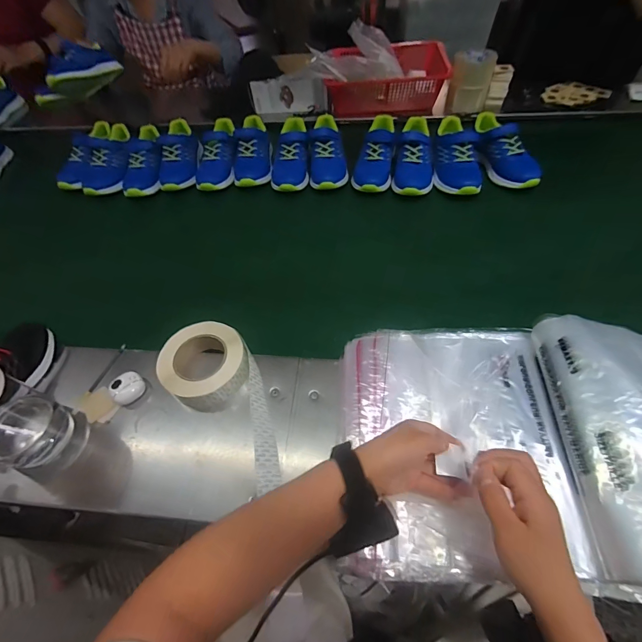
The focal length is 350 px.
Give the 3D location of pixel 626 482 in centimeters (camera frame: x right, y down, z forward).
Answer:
(30.2, 16.0, 35.1)

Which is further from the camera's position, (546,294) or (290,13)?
(290,13)

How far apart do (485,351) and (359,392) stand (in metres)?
0.183

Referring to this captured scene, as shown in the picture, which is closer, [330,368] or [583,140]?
[330,368]

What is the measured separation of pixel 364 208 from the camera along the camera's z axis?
88.1 centimetres

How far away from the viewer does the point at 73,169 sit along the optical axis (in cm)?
91.6

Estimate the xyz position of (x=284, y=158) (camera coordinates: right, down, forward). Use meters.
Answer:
(-0.089, -0.392, 0.857)

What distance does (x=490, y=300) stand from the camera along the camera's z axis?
0.779 metres

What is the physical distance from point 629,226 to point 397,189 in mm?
436

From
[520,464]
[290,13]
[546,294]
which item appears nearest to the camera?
[520,464]

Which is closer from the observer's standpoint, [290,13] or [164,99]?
[164,99]

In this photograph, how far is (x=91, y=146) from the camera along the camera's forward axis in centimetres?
90.5

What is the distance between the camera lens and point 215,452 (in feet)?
1.624

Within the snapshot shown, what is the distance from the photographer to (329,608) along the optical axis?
46.8 cm

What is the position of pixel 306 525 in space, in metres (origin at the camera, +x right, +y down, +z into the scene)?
(-0.013, 0.180, 0.311)

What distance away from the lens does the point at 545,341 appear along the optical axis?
1.521ft

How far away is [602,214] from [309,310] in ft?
2.190

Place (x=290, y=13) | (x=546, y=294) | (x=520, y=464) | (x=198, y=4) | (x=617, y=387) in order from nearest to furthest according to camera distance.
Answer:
(x=520, y=464) → (x=617, y=387) → (x=546, y=294) → (x=198, y=4) → (x=290, y=13)

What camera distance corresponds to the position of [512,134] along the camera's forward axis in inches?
31.49

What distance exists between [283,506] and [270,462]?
16.1 centimetres

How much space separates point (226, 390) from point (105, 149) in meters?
0.772

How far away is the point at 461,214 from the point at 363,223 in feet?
0.759

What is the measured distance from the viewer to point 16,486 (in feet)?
1.740
